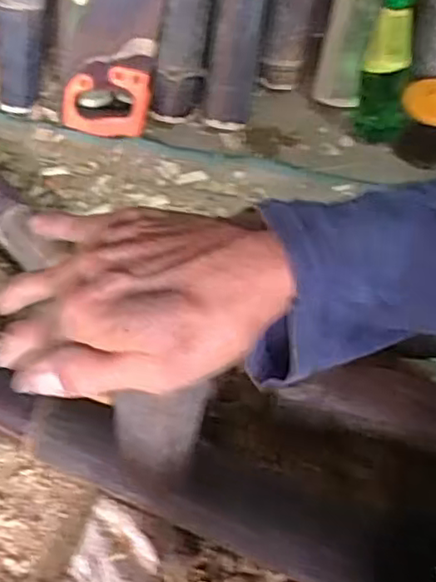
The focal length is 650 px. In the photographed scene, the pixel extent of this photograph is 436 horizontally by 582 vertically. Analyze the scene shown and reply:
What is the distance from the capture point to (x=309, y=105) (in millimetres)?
918

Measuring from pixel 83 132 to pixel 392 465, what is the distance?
0.555 meters

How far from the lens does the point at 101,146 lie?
2.860 feet

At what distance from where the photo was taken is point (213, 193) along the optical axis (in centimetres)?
82.5

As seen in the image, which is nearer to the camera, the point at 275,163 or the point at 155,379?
the point at 155,379

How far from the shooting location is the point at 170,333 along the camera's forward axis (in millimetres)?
304

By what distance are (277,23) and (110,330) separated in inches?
26.75

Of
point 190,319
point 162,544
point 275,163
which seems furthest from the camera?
point 275,163

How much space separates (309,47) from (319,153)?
0.154 m

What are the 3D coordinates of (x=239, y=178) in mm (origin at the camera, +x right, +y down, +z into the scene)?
(26, -148, 842)

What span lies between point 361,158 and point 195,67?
0.245 m

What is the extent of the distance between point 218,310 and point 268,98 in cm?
68.7

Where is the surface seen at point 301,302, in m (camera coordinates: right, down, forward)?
(0.037, 0.003, 0.319)

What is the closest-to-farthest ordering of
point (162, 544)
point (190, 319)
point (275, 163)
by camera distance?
1. point (190, 319)
2. point (162, 544)
3. point (275, 163)

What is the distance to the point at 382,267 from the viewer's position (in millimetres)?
326

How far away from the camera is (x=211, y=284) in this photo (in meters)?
0.308

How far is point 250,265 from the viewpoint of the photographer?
0.310 meters

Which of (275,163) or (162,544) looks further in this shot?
(275,163)

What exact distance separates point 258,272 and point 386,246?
63 mm

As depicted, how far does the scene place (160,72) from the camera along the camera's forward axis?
0.822 meters

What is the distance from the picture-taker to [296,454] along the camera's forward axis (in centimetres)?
63.6

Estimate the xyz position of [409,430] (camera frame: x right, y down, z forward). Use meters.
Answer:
(0.160, 0.114, 0.622)
